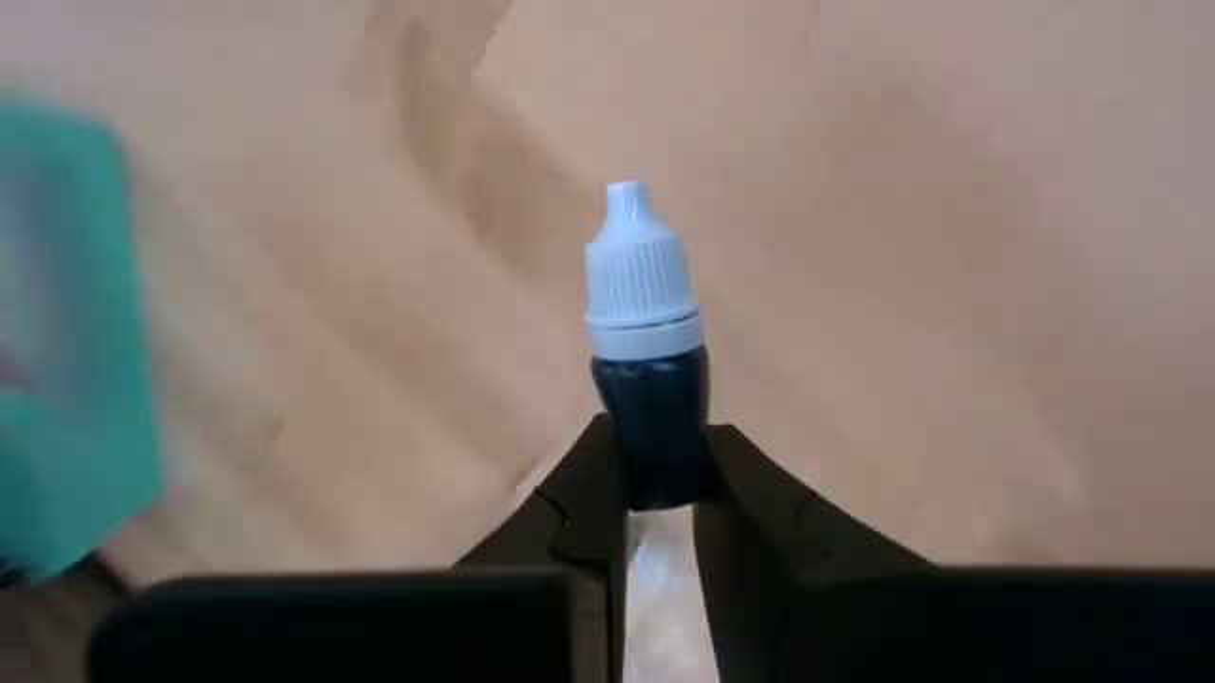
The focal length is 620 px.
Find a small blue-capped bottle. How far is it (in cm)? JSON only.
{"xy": [642, 306], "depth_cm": 8.7}
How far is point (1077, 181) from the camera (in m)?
0.175
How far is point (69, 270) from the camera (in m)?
0.352
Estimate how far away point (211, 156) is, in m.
0.288
